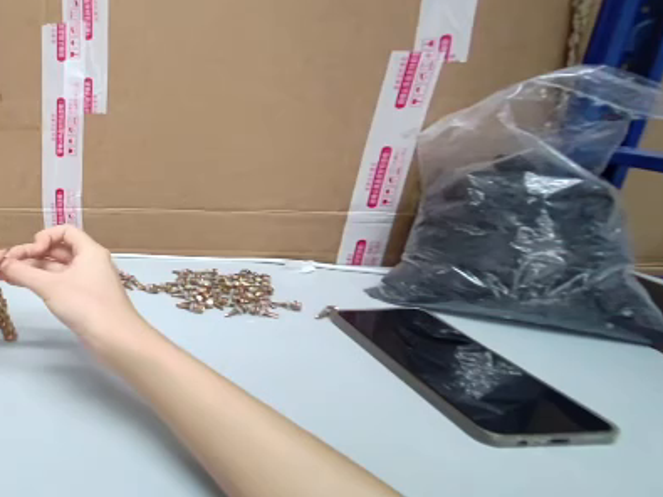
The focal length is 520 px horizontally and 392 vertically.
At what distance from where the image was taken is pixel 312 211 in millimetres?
623

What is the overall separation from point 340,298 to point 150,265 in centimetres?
17.8

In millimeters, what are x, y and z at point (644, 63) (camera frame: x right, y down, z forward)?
(243, -217, 626)

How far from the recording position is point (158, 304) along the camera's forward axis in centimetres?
47.3

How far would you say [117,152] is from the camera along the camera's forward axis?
20.60 inches

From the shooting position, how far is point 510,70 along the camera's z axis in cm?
60.3

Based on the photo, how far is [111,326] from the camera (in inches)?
10.92

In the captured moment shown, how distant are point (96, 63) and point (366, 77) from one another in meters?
0.258

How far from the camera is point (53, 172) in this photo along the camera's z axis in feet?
1.671

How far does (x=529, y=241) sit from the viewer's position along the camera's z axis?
534 mm

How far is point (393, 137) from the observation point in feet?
1.977

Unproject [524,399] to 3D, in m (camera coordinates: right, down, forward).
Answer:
(0.146, 0.174, 0.638)

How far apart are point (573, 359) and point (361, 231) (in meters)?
0.222

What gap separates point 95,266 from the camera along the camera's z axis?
0.997ft

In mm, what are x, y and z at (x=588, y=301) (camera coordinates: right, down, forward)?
(169, 47, 551)
